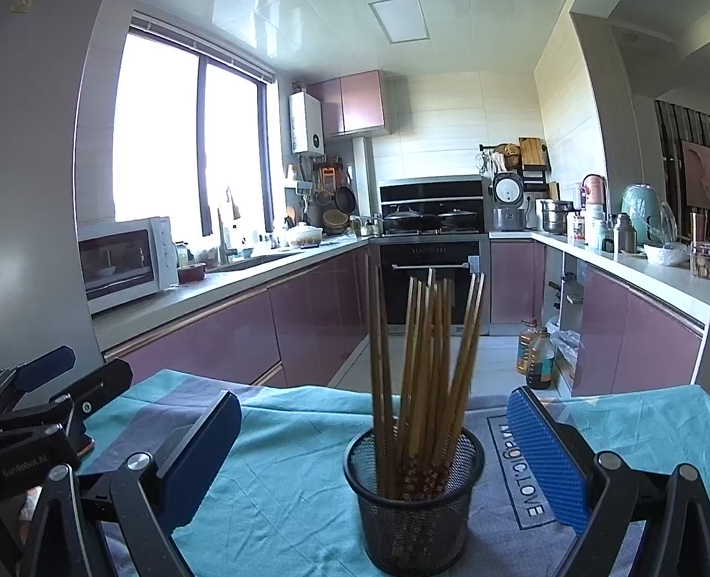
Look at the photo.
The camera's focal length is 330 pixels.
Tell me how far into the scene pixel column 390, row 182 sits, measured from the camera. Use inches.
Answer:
I'd say 109.1 inches.
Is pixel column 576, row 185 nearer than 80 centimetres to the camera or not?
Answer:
no
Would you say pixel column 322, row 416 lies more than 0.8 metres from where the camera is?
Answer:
no
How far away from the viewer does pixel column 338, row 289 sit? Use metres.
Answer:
Depth: 1.939 metres.
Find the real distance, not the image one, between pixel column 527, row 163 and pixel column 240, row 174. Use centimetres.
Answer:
Somewhere around 228.9 centimetres.
